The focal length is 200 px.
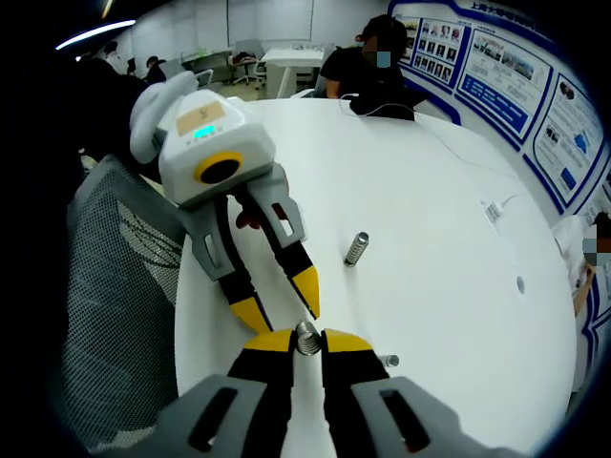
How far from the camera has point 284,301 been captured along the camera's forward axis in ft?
0.69

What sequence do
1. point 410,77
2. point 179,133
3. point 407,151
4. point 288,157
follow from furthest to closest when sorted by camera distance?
point 410,77, point 407,151, point 288,157, point 179,133

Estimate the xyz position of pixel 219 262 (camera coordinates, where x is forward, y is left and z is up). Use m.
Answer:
(0.136, 0.066, -0.020)

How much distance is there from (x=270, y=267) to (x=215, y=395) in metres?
0.19

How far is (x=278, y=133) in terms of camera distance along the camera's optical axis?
0.40 metres

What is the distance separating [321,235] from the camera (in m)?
0.26

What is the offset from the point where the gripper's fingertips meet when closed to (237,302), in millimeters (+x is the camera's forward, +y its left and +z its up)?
(14, 58, 11)

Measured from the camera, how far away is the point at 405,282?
0.23 metres

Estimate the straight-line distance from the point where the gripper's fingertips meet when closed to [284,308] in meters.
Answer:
0.09

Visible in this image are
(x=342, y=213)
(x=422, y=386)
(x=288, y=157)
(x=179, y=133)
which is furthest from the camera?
(x=288, y=157)

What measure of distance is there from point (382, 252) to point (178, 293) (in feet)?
0.88

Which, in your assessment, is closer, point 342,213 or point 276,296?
point 276,296

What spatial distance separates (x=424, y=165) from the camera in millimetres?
378

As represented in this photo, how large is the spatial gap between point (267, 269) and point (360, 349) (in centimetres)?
16.9

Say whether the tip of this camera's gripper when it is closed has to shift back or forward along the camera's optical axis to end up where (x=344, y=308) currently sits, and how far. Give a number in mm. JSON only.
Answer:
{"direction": "forward", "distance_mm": 85}

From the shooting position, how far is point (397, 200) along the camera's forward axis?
30.8 cm

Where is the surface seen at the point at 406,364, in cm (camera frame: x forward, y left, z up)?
(17.3, -11.0, -14.6)

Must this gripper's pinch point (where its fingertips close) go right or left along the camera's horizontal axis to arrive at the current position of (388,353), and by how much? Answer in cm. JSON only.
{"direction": "right", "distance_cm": 8.3}

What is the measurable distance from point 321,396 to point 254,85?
3.96m

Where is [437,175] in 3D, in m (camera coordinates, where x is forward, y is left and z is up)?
(0.366, -0.285, 0.134)

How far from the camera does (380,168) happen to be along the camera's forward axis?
35.1cm

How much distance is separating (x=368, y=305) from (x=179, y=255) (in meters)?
0.27

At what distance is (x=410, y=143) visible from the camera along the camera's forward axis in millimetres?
427

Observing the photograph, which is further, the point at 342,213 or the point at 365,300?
the point at 342,213

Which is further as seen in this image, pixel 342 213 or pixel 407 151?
pixel 407 151

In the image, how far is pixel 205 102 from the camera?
78 millimetres

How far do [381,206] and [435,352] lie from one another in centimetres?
22.6
